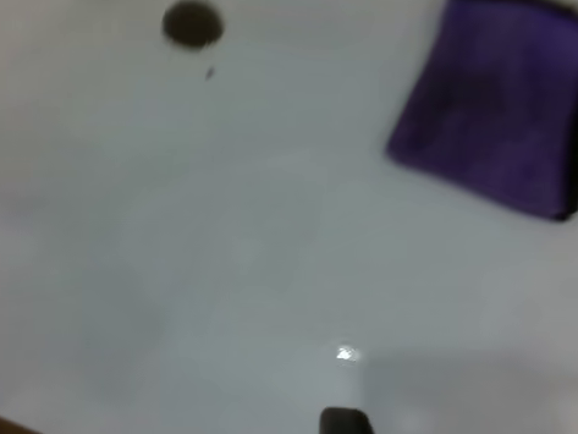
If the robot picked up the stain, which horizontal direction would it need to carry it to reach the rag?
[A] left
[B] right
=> [B] right
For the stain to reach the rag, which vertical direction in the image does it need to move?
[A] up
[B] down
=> [B] down
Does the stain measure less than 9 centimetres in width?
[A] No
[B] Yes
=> [B] Yes
